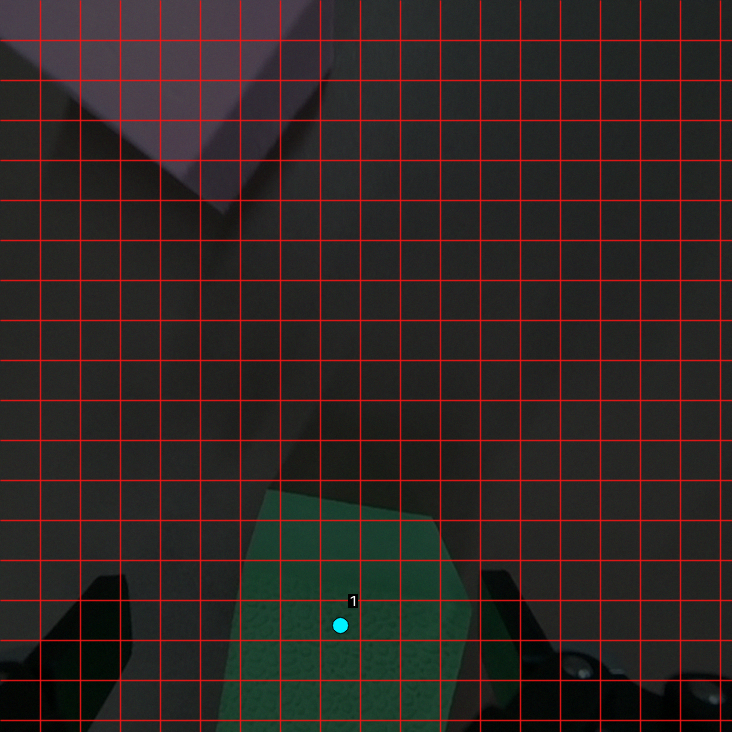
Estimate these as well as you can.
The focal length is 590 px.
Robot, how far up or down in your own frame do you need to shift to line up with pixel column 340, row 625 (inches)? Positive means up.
-0.2

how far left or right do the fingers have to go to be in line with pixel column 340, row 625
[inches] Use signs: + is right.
0.4

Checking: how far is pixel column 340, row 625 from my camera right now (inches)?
5.9

